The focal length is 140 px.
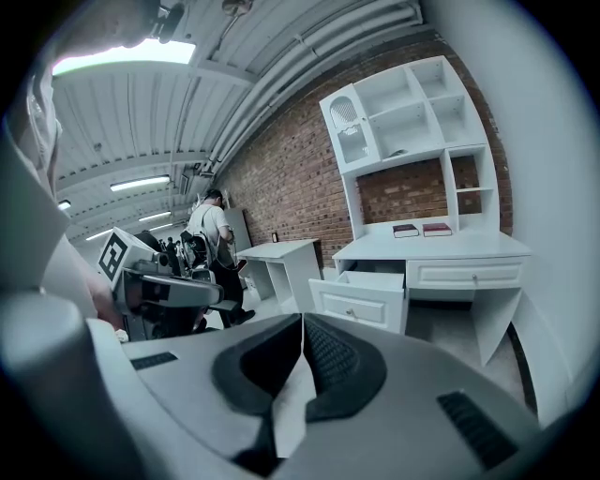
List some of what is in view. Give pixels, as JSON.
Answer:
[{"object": "person", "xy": [216, 247]}]

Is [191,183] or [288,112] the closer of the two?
[288,112]

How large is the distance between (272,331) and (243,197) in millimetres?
2854

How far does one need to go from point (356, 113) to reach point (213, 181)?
386.5cm

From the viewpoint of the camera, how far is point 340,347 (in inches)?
2.47

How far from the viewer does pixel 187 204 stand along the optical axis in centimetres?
442.3

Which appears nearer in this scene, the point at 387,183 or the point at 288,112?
the point at 387,183

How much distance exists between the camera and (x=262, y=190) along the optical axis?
2.110 metres

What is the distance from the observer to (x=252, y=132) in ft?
6.321

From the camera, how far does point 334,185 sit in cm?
137.4

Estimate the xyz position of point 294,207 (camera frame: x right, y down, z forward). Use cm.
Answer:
(-10.1, -44.8, 179.4)

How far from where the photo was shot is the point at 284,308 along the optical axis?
1.575 meters

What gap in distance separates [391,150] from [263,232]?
2.083m

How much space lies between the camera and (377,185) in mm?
1109

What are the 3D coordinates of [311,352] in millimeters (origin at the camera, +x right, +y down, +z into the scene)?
(7, 80, 89)

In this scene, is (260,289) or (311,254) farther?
(260,289)

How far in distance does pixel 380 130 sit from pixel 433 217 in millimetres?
792

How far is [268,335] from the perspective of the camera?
7.3cm
